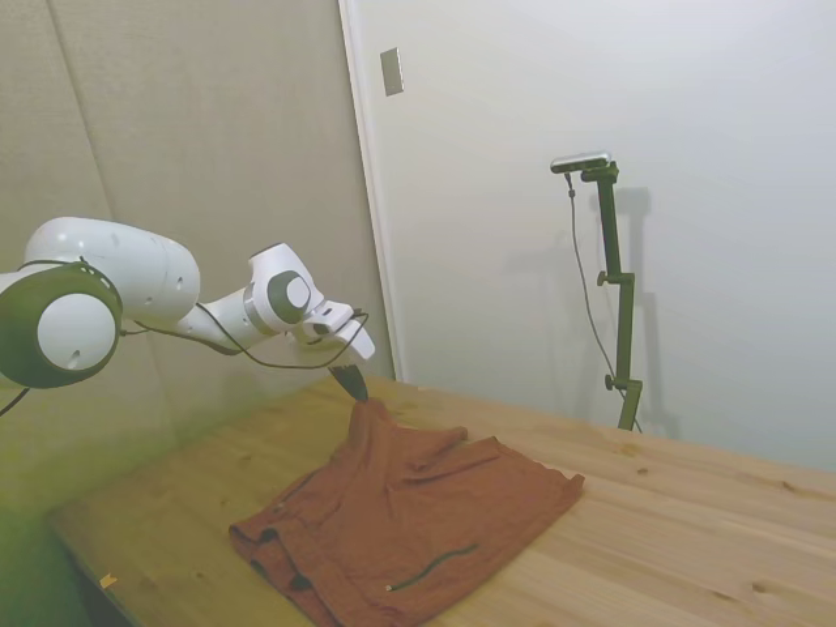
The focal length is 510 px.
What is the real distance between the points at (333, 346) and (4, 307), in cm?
55.9
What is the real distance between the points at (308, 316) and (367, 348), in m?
0.118
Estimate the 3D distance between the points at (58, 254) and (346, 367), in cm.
53.7
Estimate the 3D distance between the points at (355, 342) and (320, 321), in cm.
7.2
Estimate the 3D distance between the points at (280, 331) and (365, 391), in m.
0.248
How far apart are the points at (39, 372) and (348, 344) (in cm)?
51.0
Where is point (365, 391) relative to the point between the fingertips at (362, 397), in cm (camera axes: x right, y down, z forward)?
0.6, -1.4, -1.0
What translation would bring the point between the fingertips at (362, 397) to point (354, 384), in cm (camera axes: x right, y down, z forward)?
-1.2, -3.1, -3.3
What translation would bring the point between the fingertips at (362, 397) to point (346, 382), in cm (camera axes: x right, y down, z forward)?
-2.8, -3.4, -2.0
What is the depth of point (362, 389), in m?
1.012
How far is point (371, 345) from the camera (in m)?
0.930
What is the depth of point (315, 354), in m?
0.992
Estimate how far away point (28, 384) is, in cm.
45.1
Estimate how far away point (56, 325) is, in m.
0.436
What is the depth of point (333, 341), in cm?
93.8
